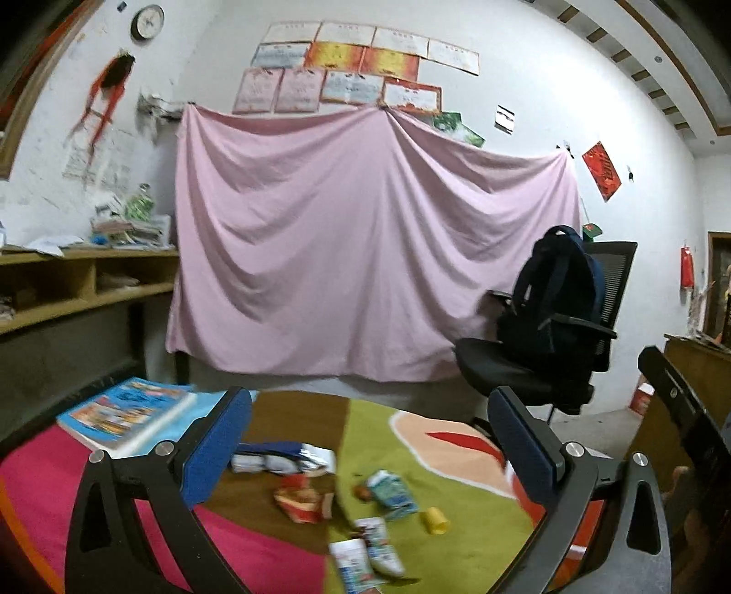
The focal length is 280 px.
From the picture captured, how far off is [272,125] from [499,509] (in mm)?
1311

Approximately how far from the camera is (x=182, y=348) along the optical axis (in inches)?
38.07

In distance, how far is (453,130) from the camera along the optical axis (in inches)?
40.21

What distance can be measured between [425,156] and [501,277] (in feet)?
1.979

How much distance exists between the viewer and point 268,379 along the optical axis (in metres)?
1.123

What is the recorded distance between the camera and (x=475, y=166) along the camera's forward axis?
1.026m

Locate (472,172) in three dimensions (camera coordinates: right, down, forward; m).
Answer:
(0.447, -0.576, 1.036)

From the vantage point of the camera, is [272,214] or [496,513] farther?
[272,214]

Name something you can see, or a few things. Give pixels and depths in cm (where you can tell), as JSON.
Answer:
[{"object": "pink sheet", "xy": [365, 238], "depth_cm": 106.1}, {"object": "teal carton", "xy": [392, 491], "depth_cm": 23.1}, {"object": "small yellow cup", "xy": [434, 521], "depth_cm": 18.7}, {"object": "thick book", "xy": [123, 413]}, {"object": "office chair", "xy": [539, 365], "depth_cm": 69.1}, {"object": "dark backpack", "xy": [553, 283], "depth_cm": 67.2}]

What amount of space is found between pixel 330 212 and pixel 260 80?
783 mm

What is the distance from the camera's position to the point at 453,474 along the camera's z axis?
272mm

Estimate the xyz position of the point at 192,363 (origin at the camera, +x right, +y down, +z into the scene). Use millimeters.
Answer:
(-793, 248, 1076)

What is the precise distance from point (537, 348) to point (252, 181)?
1149mm

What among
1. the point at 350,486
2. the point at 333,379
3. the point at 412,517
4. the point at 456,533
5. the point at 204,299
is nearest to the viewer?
the point at 456,533

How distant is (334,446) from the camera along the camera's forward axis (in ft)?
1.005

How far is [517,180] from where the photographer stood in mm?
1057

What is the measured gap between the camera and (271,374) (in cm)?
108.8

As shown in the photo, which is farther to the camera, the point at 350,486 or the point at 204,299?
the point at 204,299
